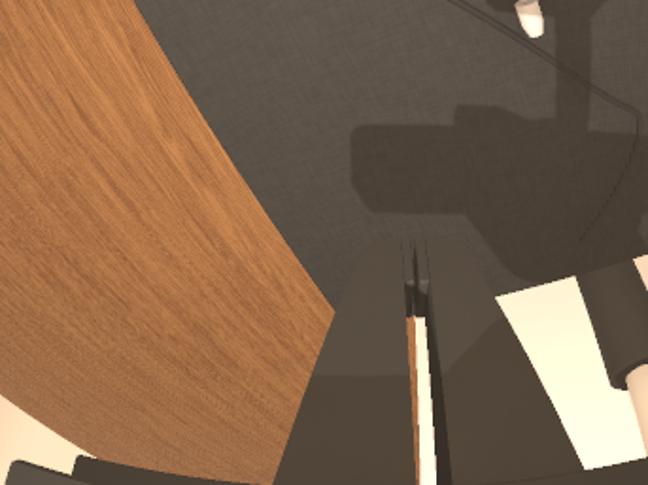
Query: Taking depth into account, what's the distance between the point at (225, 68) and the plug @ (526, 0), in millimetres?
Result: ~184 mm.
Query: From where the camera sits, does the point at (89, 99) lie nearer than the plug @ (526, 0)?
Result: Nope.
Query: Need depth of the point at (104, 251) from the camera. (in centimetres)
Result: ~183.6 cm.
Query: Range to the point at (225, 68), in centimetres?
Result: ~27.2 cm.
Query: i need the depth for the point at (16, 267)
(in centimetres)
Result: ~202.8 cm.
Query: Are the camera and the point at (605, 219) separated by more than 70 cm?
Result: Nope.
